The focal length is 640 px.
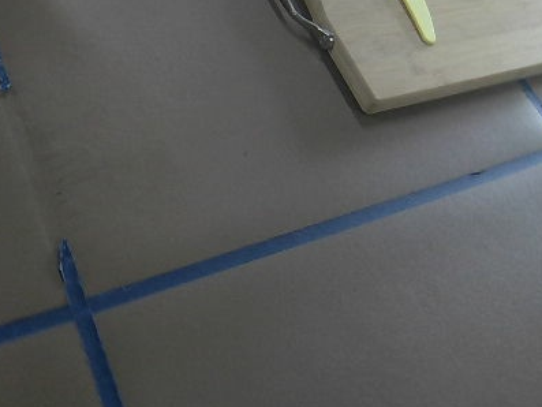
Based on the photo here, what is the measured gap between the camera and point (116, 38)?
0.423 m

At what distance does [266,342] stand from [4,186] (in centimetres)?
17.4

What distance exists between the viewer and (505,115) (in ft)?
1.702

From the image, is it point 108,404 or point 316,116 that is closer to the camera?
point 108,404

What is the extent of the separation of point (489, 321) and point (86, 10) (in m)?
0.337

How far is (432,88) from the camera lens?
48.2cm

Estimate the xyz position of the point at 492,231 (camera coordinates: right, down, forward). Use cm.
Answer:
(15.3, 1.9, 45.8)

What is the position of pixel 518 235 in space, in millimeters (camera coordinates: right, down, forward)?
(172, 22, 465)

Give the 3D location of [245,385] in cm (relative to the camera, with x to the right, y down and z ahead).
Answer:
(-1.4, 10.0, 34.8)

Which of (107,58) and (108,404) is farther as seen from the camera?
(107,58)

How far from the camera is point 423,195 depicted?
1.487 ft

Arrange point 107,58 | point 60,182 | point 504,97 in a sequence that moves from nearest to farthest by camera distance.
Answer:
point 60,182 → point 107,58 → point 504,97

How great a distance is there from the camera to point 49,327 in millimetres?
325

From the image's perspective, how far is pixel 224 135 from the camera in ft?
1.370

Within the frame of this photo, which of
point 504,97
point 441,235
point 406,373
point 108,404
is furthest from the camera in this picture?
point 504,97

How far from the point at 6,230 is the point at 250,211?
0.480ft

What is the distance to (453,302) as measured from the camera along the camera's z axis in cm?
42.1

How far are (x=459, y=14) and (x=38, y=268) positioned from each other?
15.38 inches

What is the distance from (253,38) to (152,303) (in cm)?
21.8

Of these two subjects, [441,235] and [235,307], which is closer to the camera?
[235,307]

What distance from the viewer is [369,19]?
49.4 cm

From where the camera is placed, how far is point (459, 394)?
39.2 centimetres

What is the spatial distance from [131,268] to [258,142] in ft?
0.414
